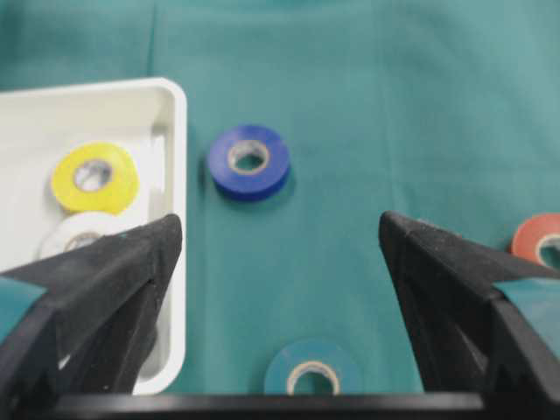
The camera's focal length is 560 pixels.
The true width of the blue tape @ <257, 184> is 7.3 cm.
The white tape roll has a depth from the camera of 47.7 cm.
